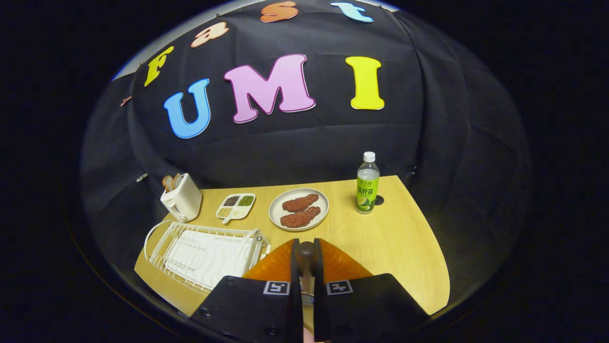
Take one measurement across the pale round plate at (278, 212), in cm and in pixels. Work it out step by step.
Real size ≈ 19.5 cm
Edges: (269, 209), (328, 209)
Size in the image = 328 - 269 = 59 px
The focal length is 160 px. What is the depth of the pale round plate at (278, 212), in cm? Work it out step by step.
Distance = focal length × real size / size in the image = 160 × 19.5 / 59 = 52.9 cm
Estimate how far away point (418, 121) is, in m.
0.574
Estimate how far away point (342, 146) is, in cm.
64.5
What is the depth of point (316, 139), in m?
0.628
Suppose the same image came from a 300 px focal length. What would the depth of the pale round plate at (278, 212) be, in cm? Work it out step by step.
Distance = focal length × real size / size in the image = 300 × 19.5 / 59 = 99.2 cm
